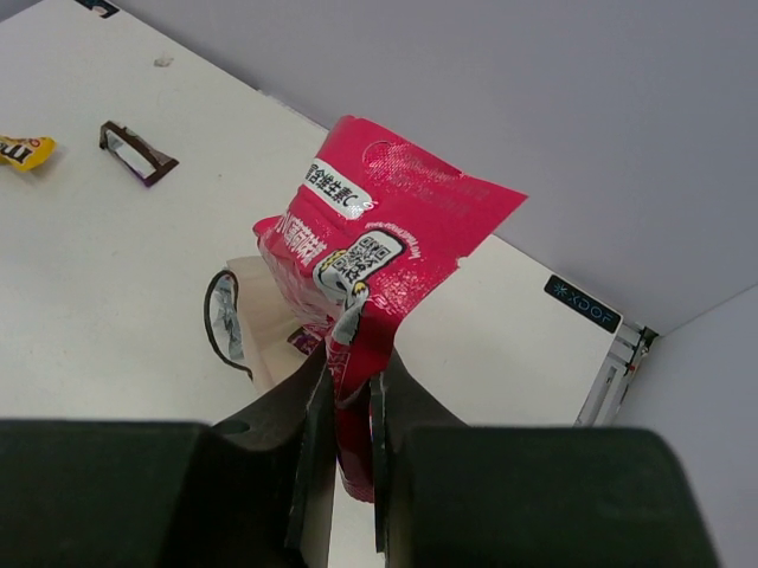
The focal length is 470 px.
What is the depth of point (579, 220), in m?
0.578
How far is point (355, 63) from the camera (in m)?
0.606
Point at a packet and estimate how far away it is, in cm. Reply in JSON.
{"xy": [383, 218], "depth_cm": 9.5}
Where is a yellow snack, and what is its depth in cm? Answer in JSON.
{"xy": [25, 153], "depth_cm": 62.4}
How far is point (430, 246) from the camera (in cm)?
8.8
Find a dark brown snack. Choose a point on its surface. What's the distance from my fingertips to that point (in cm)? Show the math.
Where the fingertips would meet: at (359, 342), depth ≈ 14.9 cm
Dark brown snack: at (148, 165), depth ≈ 65.9 cm
Forward = object depth − fingertip depth = 65.9 − 14.9 = 51.0 cm
Right of the fingertips ≈ -32.4 cm
Down from the fingertips ≈ -19.7 cm
Straight-line distance = √(forward² + right² + down²) = √(51.0² + (-32.4)² + (-19.7)²) = 63.6 cm
